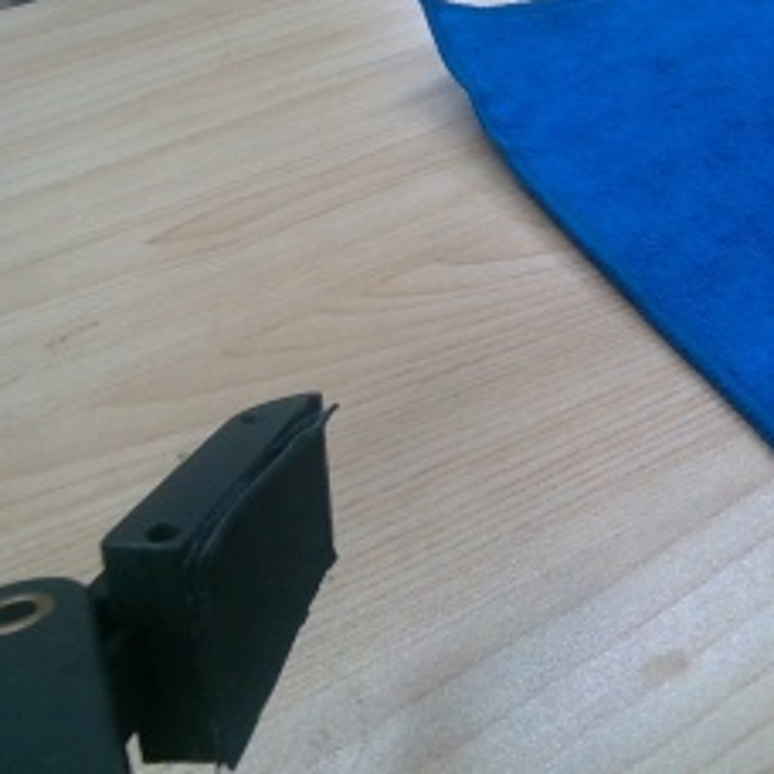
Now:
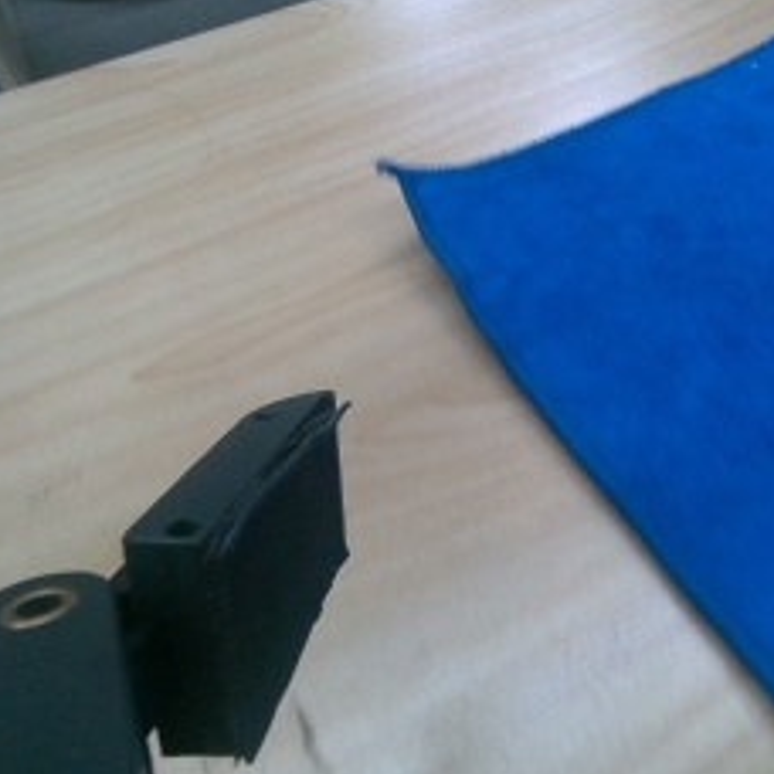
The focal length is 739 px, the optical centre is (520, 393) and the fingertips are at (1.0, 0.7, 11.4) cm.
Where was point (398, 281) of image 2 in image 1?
[412, 158]
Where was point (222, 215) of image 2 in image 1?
[239, 104]
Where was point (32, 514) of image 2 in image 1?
[46, 355]
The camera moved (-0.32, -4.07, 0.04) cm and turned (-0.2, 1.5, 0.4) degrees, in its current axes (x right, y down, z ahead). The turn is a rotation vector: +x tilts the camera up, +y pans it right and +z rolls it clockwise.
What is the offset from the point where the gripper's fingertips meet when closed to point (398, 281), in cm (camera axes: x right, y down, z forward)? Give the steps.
Same point in image 1: (412, 158)
Lens distortion: small
Without the rotation = (412, 158) rotated by (0.2, -1.5, -0.4) degrees = (390, 155)
Parallax in y = 155 - 281 = -126 px
Pixels from centre = 155 - 393 = -238 px
Depth = (focal length · move down - pixels from centre · move ahead) / parallax = (739 · (-4.07) - (-238) · 0.04) / (-126) = (-3007.73 - (-9.52)) / (-126) = -2998.21 / (-126) = 23.8 cm
Right of the camera = (x - centre x) · depth / focal length = (398 - 520) · 23.8 / 739 = -3.9 cm
Down from the camera = (y - centre y) · depth / focal length = (281 - 393) · 23.8 / 739 = -3.6 cm
Offset = (right, down, depth) - fingertips = (-3.9, -3.6, 23.8) - (1.0, 0.7, 11.4) = (-4.9, -4.3, 12.4) cm
Between the fingers? no
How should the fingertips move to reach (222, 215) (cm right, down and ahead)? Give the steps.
Same point in image 1: (239, 104)
Lens distortion: small
Without the rotation = (239, 104) rotated by (0.2, -1.5, -0.4) degrees = (214, 100)
Parallax in y = 100 - 215 = -115 px
Pixels from centre = 100 - 393 = -293 px
Depth = (focal length · move down - pixels from centre · move ahead) / parallax = (739 · (-4.07) - (-293) · 0.04) / (-115) = (-3007.73 - (-11.72)) / (-115) = -2996.01 / (-115) = 26.1 cm
Right of the camera = (x - centre x) · depth / focal length = (222 - 520) · 26.1 / 739 = -10.5 cm
Down from the camera = (y - centre y) · depth / focal length = (215 - 393) · 26.1 / 739 = -6.3 cm
Offset = (right, down, depth) - fingertips = (-10.5, -6.3, 26.1) - (1.0, 0.7, 11.4) = (-11.5, -7.0, 14.7) cm
Between the fingers? no
